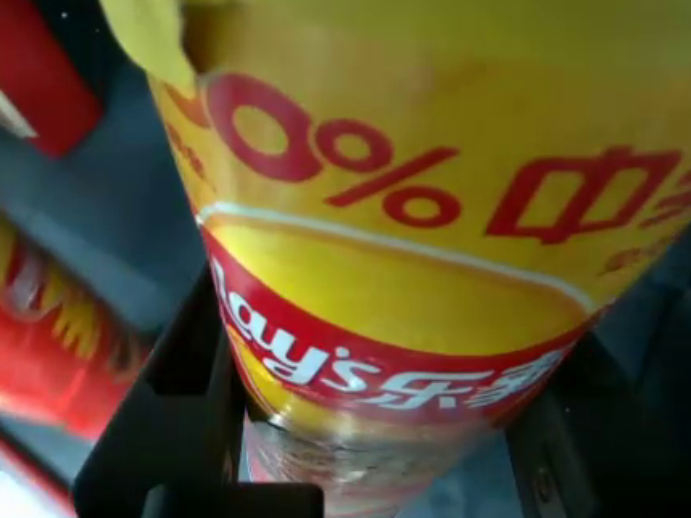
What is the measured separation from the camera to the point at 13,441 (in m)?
0.32

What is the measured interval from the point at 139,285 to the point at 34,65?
0.18 m

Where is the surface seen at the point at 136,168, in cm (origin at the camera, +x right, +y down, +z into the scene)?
(-17.1, -7.4, 42.2)

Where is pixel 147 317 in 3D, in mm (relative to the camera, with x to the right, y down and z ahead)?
(-137, 41, 359)

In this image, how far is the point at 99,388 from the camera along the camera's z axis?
0.681ft

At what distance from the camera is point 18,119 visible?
0.39 m

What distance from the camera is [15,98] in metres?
0.37

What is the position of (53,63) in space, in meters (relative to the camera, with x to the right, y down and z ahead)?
(-0.216, -0.145, 0.379)

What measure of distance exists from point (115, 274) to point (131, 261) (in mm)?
15

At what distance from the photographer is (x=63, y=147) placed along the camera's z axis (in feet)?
1.38

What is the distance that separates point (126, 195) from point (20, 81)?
0.11 metres

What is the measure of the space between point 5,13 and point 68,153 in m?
0.12

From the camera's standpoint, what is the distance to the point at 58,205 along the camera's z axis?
1.352ft

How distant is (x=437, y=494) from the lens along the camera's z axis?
296 mm

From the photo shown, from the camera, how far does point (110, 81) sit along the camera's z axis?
1.510 feet

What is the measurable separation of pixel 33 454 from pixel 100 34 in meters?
0.37

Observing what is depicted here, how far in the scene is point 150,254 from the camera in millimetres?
385
